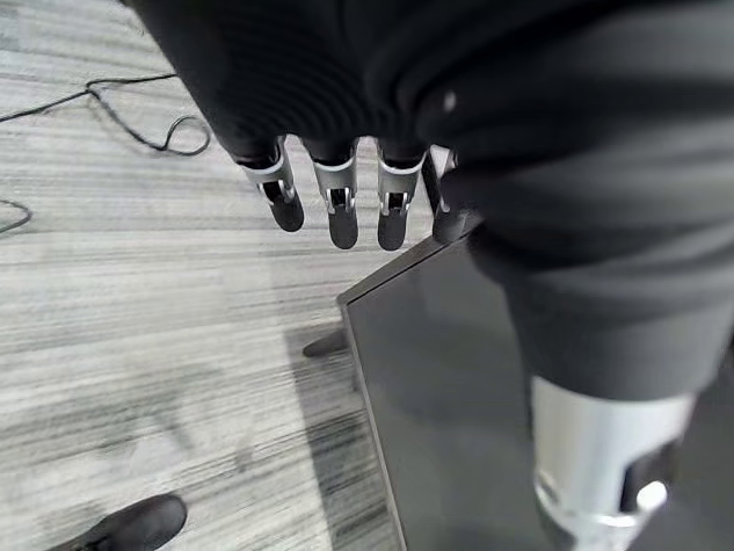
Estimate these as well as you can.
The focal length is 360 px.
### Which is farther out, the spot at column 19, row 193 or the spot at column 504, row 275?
The spot at column 19, row 193

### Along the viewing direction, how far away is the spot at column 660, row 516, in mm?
193 millimeters

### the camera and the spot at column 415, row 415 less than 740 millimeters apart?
Yes

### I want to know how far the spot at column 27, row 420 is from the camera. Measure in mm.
442 millimeters

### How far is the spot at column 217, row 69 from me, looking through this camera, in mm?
68 millimeters

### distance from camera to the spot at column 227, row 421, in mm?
546 millimeters

